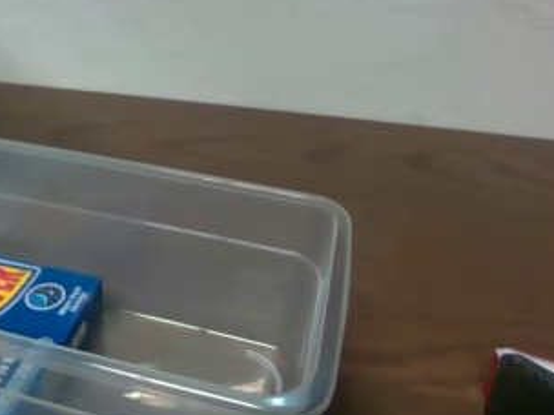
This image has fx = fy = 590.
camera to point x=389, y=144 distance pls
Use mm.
The camera is 581 millimetres from point x=389, y=144.

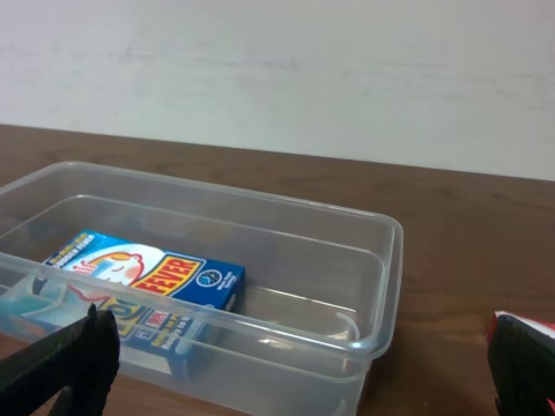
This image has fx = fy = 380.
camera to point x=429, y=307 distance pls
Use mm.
The camera is 333 millimetres from point x=429, y=307.

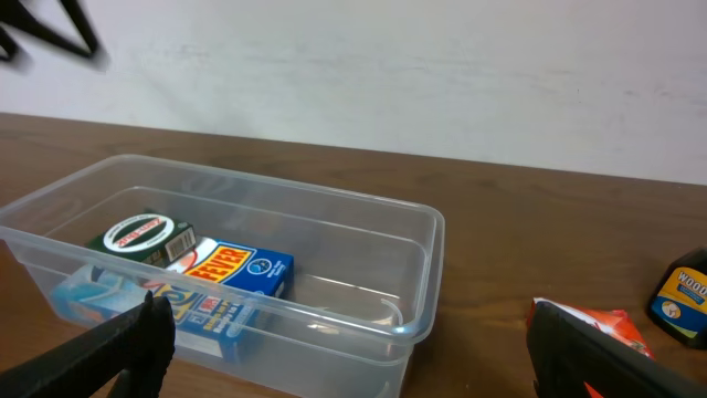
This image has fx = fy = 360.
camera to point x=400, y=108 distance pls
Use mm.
The camera is 573 millimetres from point x=400, y=108.

